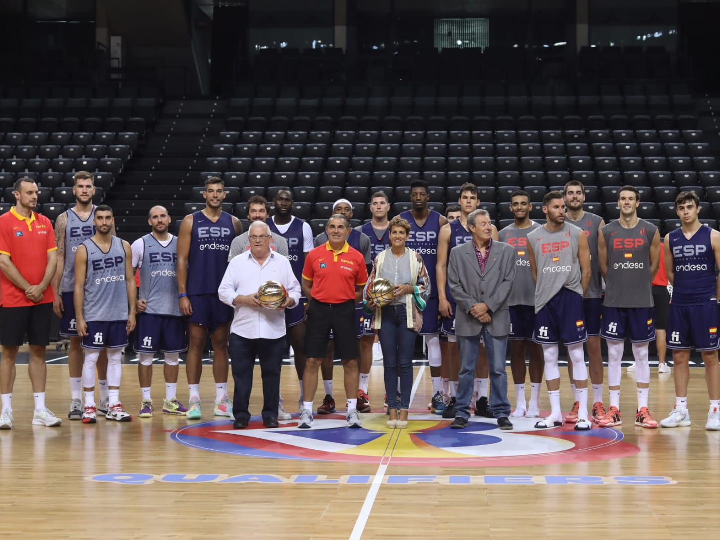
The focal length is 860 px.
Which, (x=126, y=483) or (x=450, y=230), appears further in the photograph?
(x=450, y=230)

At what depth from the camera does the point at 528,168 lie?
16346 mm

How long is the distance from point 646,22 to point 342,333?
17997 mm

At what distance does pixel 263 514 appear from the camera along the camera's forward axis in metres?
4.54

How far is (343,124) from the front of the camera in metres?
18.5

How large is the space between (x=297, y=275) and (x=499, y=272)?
6.33 ft

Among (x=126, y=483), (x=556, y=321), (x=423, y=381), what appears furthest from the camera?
(x=423, y=381)

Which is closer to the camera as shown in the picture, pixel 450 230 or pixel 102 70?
pixel 450 230

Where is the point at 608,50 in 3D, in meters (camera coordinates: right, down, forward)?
(6.04, -5.33, 20.84)

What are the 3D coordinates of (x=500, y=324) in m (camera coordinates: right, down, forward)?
(1.14, 0.45, 6.97)

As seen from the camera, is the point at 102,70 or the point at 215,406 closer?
the point at 215,406

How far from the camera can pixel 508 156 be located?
17.1 m

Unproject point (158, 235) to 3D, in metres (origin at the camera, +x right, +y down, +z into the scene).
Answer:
(-1.83, -0.31, 7.80)

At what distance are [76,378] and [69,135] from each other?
1206 cm

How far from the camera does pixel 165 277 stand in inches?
304

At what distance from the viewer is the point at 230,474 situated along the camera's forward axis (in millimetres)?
5445

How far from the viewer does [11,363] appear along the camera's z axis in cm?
715

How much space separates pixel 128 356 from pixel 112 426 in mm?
5603

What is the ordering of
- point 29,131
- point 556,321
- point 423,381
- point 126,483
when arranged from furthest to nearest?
point 29,131, point 423,381, point 556,321, point 126,483

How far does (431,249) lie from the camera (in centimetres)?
771

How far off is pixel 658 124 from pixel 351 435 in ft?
44.7

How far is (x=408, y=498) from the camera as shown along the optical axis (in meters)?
4.84

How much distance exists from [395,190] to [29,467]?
10.5 meters
